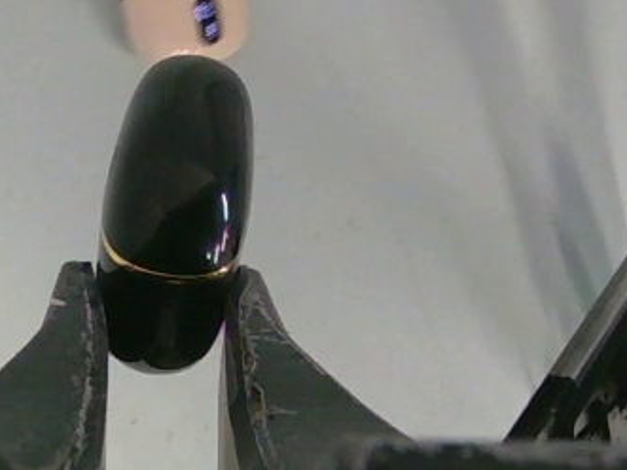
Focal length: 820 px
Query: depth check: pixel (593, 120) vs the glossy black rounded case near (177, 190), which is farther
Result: Pixel (593, 120), by depth.
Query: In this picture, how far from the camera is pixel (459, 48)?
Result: Depth: 47.3 cm.
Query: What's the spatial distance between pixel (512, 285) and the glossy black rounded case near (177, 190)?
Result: Approximately 43.3 cm.
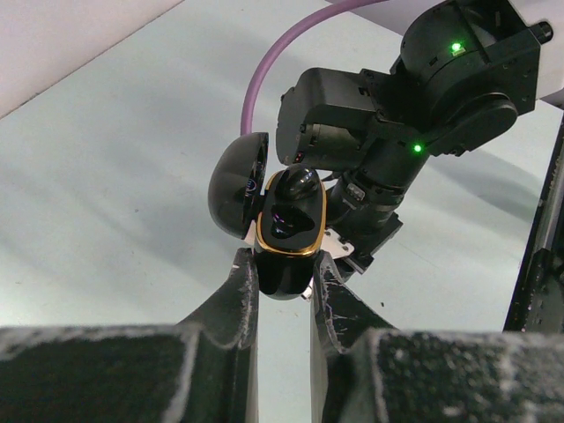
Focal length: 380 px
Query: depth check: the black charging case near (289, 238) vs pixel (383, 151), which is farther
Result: Pixel (383, 151), by depth.
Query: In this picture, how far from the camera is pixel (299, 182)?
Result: Depth: 12.1 cm.
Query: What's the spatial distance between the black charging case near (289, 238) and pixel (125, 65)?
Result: Approximately 60.4 cm.
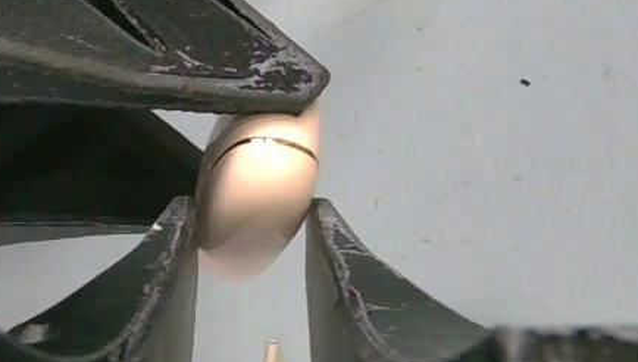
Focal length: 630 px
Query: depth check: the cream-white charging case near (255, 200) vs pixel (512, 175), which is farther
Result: Pixel (512, 175), by depth.
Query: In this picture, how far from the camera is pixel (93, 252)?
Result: Depth: 53.7 cm.
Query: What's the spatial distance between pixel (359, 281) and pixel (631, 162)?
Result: Approximately 26.9 cm.
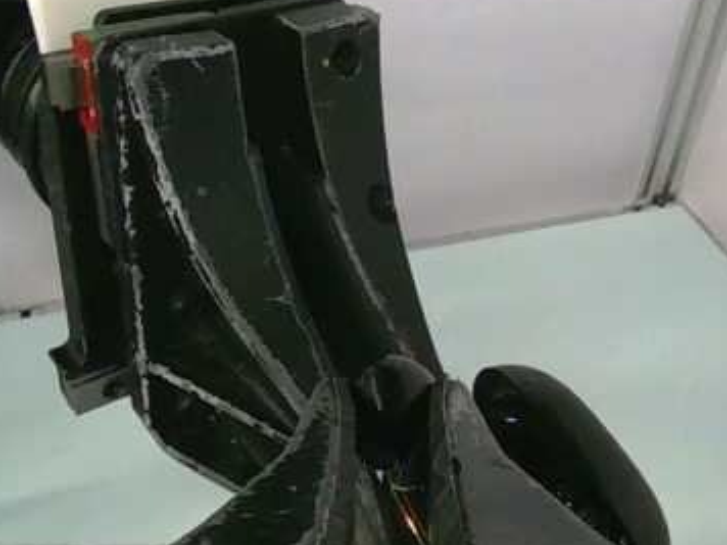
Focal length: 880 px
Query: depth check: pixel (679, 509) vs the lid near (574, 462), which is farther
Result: Pixel (679, 509), by depth.
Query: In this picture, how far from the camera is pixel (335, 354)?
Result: Depth: 19.2 cm.
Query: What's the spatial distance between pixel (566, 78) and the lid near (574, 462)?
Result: Approximately 72.9 cm.
